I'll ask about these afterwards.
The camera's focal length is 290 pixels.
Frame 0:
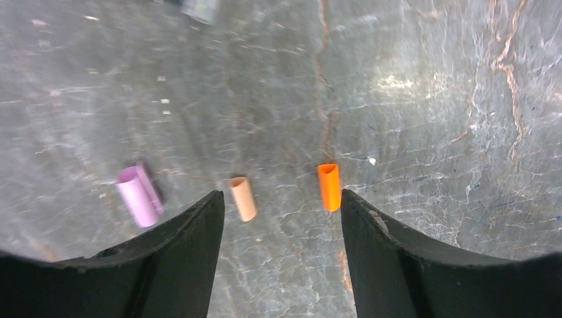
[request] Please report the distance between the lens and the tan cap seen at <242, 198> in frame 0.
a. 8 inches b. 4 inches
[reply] a
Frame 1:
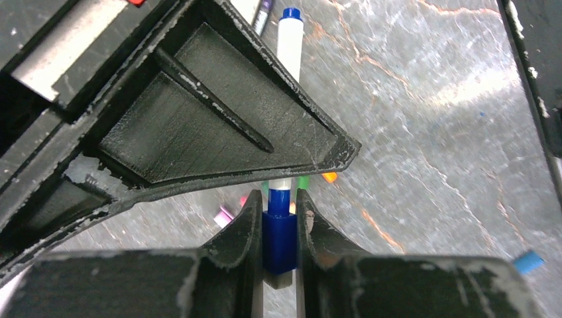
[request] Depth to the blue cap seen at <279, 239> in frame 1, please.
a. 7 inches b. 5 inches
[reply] b
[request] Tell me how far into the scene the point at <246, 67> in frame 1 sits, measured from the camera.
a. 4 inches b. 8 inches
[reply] a
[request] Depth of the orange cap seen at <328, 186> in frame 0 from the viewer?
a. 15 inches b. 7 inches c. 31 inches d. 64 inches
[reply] b
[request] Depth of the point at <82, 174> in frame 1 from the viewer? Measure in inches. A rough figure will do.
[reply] 3 inches
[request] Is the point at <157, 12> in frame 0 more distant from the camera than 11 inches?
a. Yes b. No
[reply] b
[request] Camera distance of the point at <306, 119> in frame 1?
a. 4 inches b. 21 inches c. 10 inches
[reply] a
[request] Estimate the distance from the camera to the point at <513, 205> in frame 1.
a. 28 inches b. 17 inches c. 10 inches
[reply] c
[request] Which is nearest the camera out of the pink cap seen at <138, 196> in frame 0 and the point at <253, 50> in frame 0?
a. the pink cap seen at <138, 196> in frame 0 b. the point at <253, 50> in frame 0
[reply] b
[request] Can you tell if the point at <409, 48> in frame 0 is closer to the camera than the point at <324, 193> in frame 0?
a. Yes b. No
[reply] a
